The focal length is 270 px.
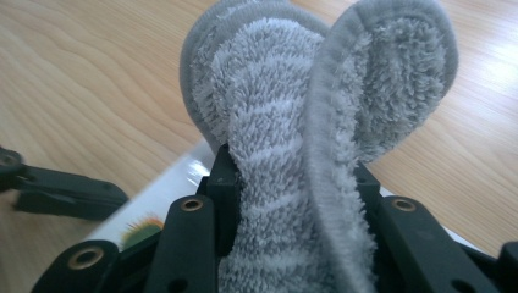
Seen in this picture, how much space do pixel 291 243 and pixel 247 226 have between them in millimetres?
13

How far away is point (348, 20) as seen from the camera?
0.228 ft

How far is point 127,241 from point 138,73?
134 mm

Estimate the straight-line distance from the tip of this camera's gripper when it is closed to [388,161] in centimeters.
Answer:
7.8

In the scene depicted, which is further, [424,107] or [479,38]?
[479,38]

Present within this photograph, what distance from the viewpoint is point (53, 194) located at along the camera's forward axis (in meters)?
0.108

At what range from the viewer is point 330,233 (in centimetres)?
6.3

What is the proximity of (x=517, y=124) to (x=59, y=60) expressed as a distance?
0.331 metres

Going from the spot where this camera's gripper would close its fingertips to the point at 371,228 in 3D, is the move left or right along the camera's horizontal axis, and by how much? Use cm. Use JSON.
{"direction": "right", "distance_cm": 2.1}

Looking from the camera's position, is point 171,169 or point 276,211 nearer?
point 276,211

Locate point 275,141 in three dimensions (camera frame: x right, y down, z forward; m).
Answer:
(0.005, -0.001, 0.075)

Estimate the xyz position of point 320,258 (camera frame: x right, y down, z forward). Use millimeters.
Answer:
(16, 28, 66)

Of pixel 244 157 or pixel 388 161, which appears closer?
pixel 244 157

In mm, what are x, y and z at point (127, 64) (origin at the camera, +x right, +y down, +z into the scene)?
(-102, -64, 205)

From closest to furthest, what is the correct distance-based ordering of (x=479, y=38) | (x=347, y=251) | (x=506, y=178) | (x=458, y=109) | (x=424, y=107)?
(x=347, y=251) → (x=424, y=107) → (x=506, y=178) → (x=458, y=109) → (x=479, y=38)

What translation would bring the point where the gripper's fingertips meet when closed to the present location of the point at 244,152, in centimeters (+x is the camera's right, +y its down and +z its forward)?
(-1.3, -0.4, -3.5)

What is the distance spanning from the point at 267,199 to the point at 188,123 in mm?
113

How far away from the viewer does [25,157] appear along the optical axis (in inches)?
6.15

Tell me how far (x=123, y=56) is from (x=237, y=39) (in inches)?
6.56

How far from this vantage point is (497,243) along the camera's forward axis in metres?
0.128

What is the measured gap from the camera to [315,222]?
6.6 cm

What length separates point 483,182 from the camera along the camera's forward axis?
0.481 ft

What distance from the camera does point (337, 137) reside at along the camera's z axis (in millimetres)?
70

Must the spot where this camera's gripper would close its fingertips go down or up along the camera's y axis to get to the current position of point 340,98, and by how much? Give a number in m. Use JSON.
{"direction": "up", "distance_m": 0.019}

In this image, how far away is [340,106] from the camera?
0.233 feet

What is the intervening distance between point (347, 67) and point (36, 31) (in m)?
0.281

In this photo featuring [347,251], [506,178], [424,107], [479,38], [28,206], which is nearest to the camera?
[347,251]
